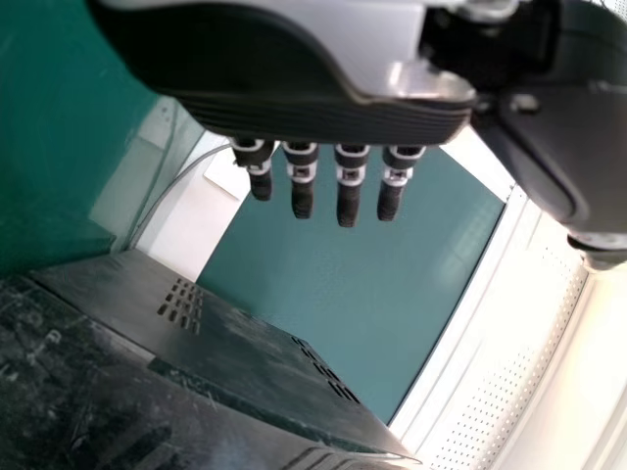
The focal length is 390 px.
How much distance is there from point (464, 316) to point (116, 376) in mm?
587

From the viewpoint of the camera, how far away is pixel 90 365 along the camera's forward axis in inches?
4.42

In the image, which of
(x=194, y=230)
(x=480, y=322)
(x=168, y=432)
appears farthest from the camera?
(x=480, y=322)

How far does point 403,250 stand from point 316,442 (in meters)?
0.449

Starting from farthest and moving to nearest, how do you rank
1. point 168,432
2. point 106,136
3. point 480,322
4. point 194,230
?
point 480,322 → point 194,230 → point 106,136 → point 168,432

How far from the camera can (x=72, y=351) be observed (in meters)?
0.112

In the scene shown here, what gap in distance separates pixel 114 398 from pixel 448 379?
58.4cm

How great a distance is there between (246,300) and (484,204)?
441 millimetres

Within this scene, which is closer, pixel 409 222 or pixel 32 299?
pixel 32 299

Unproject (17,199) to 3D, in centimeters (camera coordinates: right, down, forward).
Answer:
(-11.3, -0.9, 11.5)

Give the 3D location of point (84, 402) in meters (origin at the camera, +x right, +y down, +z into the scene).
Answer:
(-0.073, 0.055, 0.096)

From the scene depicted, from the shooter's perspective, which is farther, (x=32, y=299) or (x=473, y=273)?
(x=473, y=273)

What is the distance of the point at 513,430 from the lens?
641 millimetres

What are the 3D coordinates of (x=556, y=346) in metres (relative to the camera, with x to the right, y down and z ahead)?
(0.501, 0.260, 0.702)

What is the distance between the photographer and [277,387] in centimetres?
19.9

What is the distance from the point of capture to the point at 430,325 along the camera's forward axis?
0.590m

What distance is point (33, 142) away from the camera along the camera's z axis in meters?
0.111

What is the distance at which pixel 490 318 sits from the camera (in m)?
0.627

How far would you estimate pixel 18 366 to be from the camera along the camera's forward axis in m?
0.089

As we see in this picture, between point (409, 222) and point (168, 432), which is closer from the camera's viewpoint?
point (168, 432)

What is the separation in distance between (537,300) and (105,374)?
2.506ft

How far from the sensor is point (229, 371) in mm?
184

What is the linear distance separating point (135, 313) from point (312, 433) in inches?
4.22
